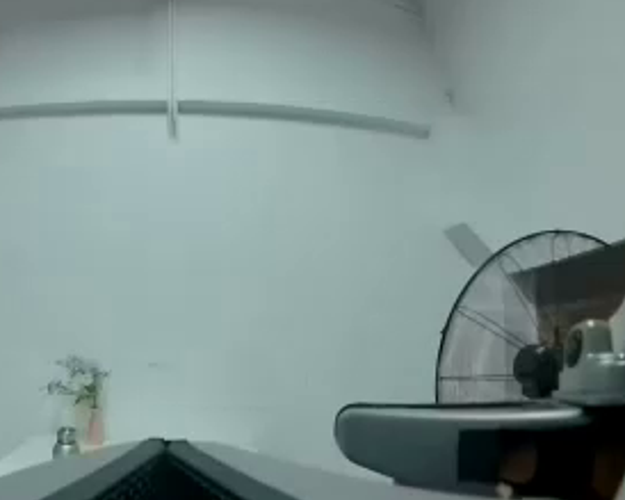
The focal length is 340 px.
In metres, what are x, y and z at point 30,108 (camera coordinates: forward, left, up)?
(1.119, 1.168, 0.686)

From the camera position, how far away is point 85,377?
84.9cm

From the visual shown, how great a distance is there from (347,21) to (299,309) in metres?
1.565

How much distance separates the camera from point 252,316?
128.2 cm

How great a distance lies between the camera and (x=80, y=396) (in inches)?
35.29

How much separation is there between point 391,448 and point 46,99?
5.593ft

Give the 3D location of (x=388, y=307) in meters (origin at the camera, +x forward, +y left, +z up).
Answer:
(1.510, -0.319, -0.229)

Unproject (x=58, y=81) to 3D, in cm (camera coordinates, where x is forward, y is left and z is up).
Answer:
(118.2, 105.8, 81.9)

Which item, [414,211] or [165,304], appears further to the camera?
[414,211]

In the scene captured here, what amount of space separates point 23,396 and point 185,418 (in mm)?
630

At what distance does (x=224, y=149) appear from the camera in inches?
56.25

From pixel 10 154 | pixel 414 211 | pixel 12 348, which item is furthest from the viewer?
pixel 414 211

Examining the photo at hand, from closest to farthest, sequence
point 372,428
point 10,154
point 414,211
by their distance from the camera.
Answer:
point 372,428, point 10,154, point 414,211

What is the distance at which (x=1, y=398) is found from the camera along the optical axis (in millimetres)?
833

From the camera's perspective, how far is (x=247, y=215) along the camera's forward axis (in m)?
1.381

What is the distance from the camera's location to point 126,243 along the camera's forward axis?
3.841 feet

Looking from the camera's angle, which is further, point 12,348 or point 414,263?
point 414,263

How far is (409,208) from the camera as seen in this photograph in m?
1.680

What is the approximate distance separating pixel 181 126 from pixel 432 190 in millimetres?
1197

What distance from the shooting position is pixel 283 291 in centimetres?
135.4

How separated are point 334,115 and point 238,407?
131.7 cm

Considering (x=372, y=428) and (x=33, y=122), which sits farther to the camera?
(x=33, y=122)

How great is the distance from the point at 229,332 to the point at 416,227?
3.158ft
